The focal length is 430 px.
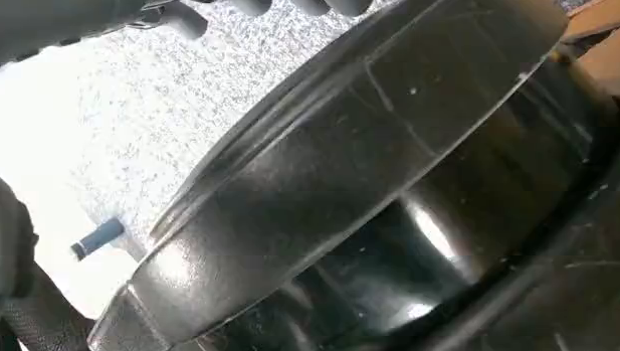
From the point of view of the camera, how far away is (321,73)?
0.07 m

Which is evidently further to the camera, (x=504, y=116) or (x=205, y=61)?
(x=205, y=61)

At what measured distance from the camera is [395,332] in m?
0.06

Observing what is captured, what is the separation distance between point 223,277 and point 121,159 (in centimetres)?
84.9

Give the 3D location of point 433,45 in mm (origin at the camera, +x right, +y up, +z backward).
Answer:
(17, 18, -62)

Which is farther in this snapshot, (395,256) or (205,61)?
(205,61)

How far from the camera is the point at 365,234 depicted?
0.210 ft

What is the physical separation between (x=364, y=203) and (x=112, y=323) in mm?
58

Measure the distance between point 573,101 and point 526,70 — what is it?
0.053ft

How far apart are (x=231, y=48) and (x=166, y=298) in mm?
618

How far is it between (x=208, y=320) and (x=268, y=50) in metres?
0.59

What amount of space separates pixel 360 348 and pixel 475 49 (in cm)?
4.7

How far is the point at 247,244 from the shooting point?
6.3 cm

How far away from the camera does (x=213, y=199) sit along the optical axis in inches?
2.49

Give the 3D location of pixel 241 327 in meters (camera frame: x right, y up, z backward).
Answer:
(-0.012, -0.026, -0.073)

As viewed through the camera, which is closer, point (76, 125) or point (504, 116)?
point (504, 116)

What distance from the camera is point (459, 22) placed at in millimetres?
64

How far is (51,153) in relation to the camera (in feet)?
3.03

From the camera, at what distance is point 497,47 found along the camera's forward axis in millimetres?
64

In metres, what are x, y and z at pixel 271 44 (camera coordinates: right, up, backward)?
(-0.056, 0.188, -0.612)

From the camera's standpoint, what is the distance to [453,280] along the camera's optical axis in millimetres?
63
